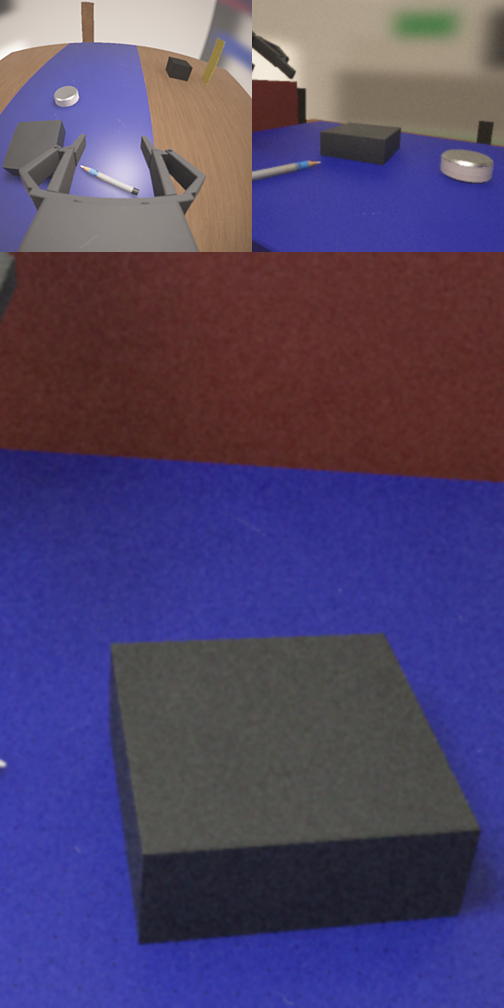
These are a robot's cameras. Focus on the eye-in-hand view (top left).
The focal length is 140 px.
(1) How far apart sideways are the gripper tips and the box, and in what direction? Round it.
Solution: Left by 8 inches
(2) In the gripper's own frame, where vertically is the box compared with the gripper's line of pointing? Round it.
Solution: Down by 2 inches
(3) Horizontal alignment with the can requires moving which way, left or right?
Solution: Left
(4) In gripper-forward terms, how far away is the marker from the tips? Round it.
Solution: Approx. 3 inches
